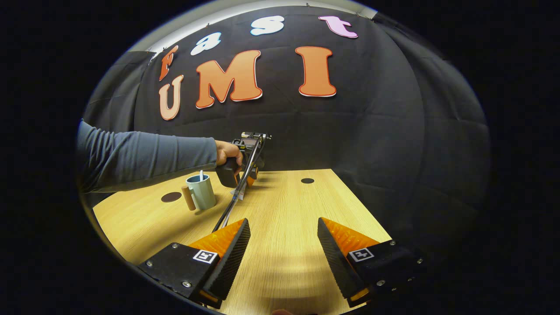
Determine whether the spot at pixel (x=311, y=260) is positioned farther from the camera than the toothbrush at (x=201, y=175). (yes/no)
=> No
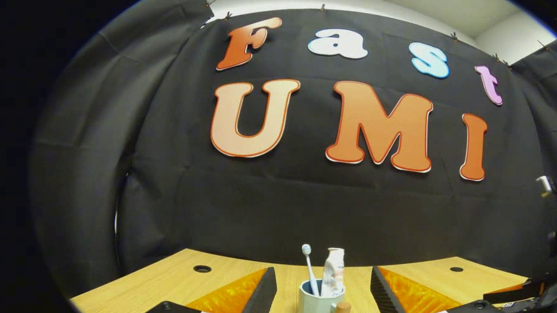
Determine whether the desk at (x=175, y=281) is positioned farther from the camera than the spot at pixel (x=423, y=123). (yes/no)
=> No
